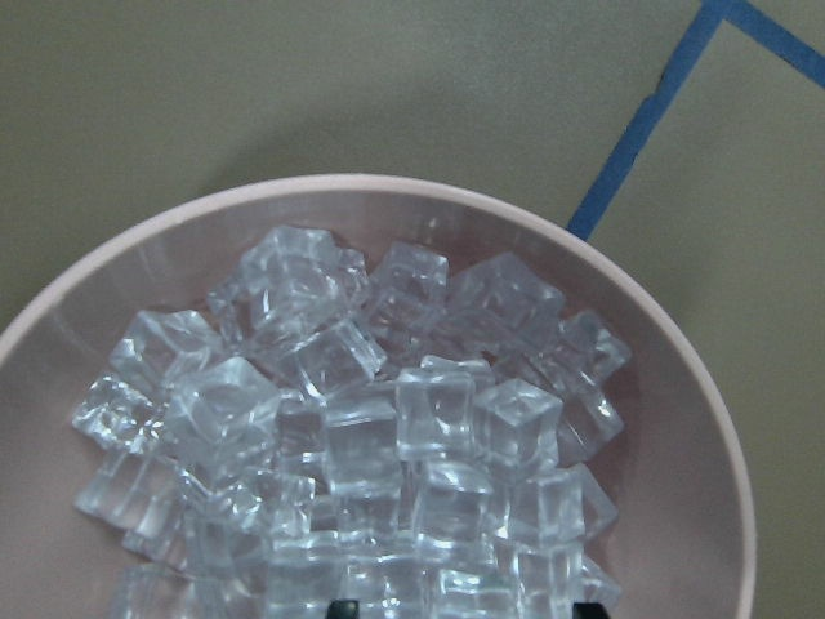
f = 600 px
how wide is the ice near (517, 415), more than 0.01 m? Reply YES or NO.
YES
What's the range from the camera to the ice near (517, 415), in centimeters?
17 cm
